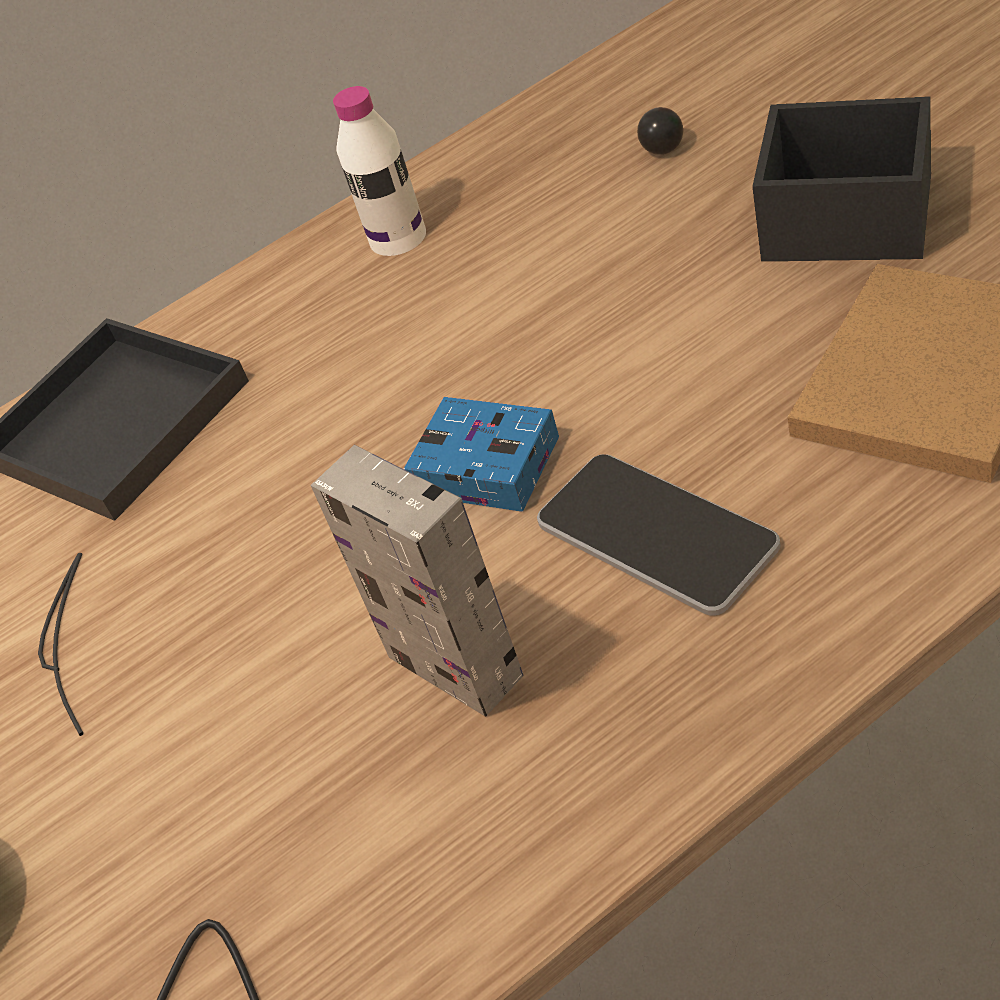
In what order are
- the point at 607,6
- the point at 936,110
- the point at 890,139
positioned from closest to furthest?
the point at 890,139 → the point at 936,110 → the point at 607,6

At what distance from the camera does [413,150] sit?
2.797m

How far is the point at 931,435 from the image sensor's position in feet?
3.175

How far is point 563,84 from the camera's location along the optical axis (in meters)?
1.396

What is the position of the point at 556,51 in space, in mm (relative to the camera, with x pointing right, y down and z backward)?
(112, -891, -2927)

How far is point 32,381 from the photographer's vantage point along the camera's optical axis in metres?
2.565

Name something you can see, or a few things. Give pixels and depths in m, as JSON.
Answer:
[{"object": "tray", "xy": [114, 416], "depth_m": 1.199}, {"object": "phone", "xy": [660, 533], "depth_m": 0.978}]

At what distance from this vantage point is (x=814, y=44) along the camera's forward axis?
1.348 meters

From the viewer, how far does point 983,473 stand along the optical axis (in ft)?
3.124

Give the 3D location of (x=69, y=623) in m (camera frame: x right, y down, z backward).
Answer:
(-0.308, 0.088, -1.054)

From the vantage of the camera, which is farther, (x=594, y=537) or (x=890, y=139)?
(x=890, y=139)

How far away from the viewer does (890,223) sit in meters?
1.100

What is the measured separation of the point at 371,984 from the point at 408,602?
21.5 cm

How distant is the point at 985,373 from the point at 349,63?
7.647 feet

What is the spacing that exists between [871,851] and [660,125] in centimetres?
84.6

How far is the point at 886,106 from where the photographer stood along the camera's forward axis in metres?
1.141

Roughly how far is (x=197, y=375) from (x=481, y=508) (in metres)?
0.310

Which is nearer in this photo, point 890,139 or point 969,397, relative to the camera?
point 969,397
